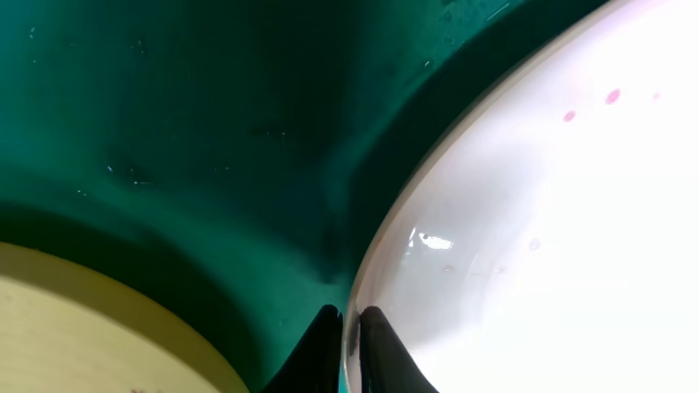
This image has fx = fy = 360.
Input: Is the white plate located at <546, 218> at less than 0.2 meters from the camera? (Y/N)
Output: Y
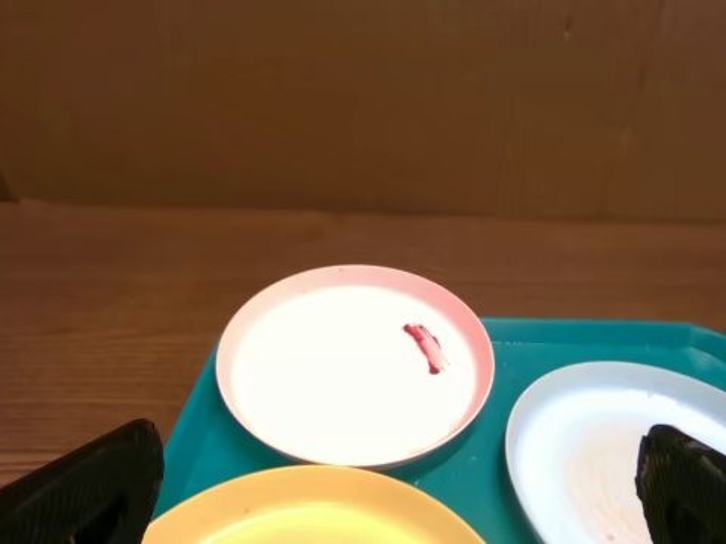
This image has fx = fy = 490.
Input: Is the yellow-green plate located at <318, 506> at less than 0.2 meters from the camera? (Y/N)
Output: N
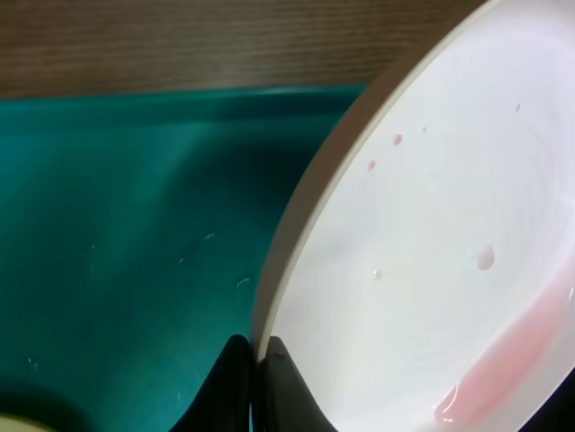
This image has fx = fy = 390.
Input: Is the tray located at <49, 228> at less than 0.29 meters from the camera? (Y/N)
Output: Y
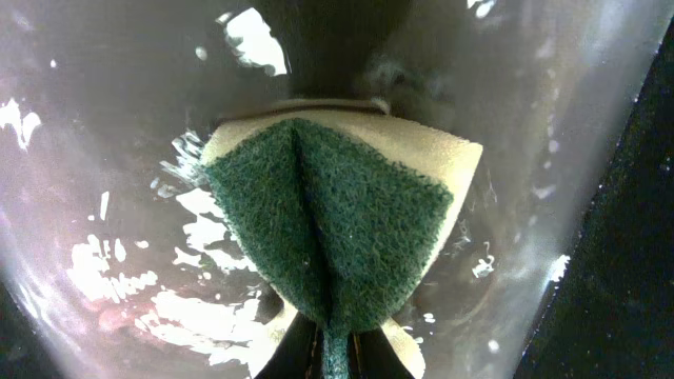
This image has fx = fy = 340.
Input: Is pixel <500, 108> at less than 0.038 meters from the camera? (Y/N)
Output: N
